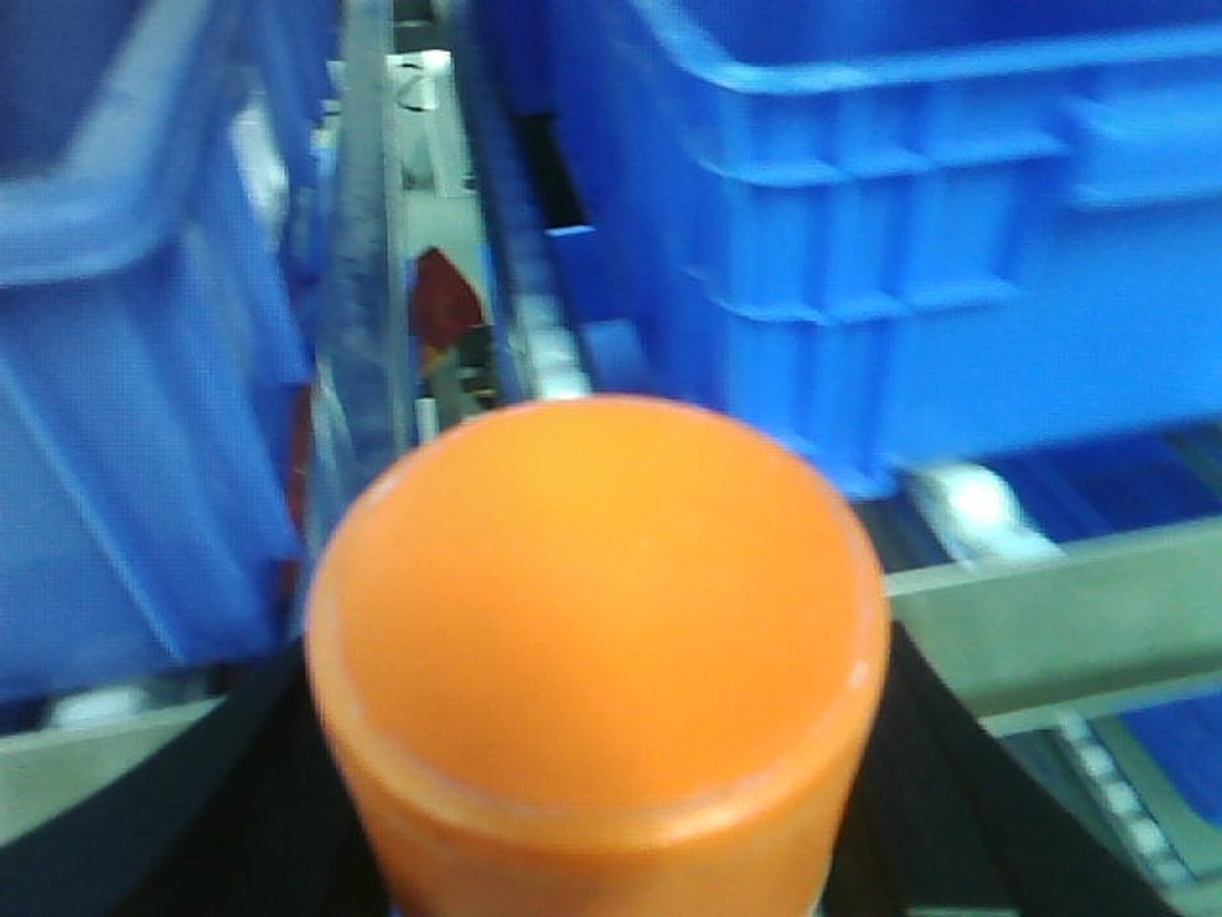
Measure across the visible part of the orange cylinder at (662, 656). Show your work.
Physical size ≈ 4.7 cm
Edge pixels: (306, 656), (886, 656)
Size in the image = 886 - 306 = 580 px
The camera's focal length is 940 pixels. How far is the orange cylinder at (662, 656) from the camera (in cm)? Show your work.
Depth = focal length · physical size / size in the image = 940 · 4.7 / 580 = 7.6 cm
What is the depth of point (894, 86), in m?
0.252
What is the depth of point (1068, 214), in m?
0.290
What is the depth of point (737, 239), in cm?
27.8
